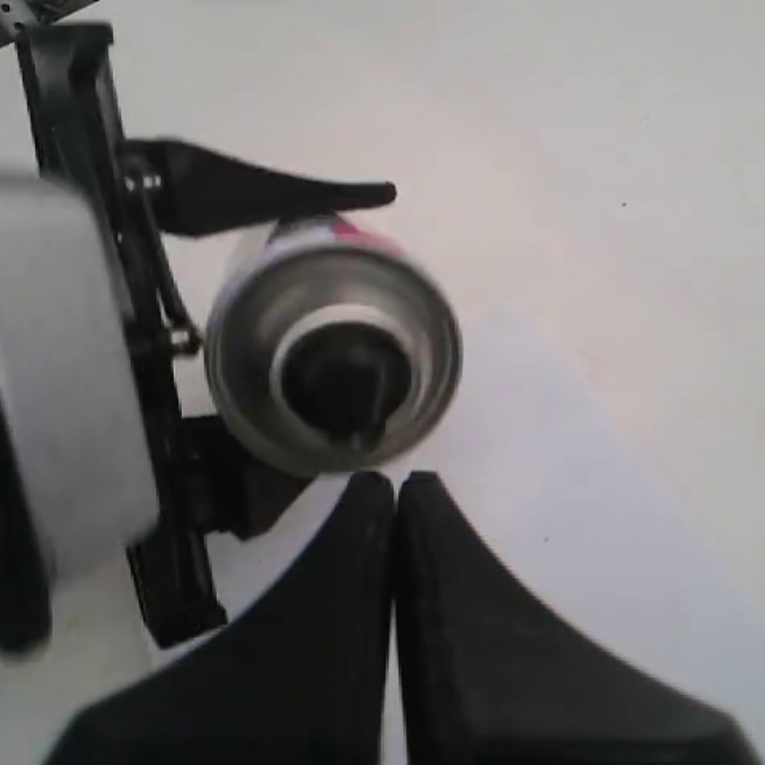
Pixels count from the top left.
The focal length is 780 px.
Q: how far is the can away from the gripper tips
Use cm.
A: approx. 7.6 centimetres
